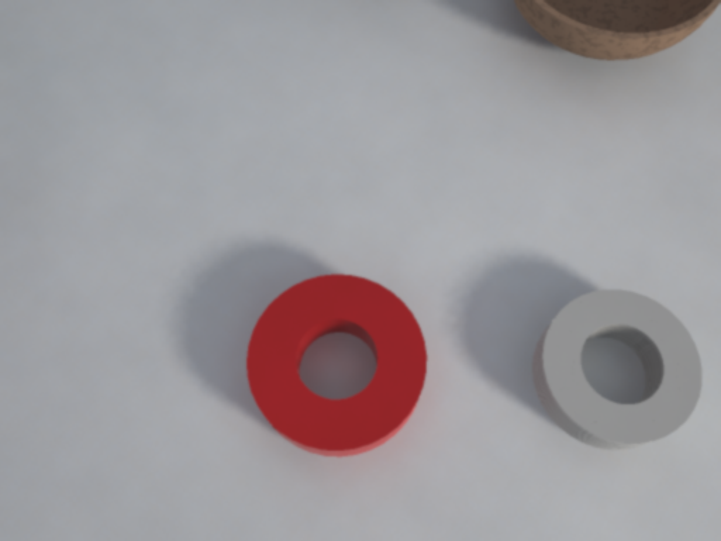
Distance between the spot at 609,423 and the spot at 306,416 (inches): 4.5
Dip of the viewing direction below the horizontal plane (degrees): 69
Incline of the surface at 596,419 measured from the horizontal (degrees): 0
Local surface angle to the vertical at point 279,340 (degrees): 90
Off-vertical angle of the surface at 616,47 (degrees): 8
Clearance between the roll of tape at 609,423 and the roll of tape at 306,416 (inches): 1.8
